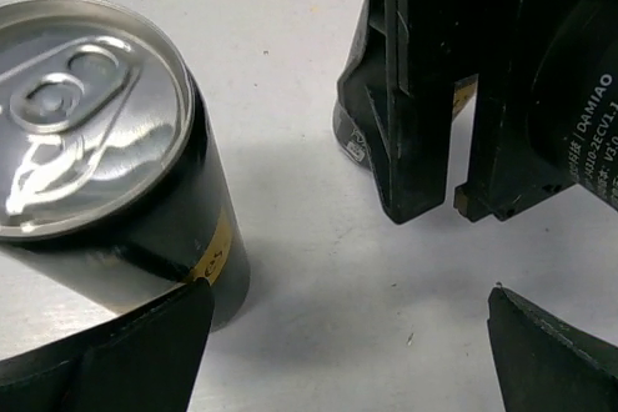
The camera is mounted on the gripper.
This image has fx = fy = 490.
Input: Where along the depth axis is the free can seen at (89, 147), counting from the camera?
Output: Around 0.097 m.
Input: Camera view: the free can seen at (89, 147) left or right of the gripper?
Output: My answer: left.
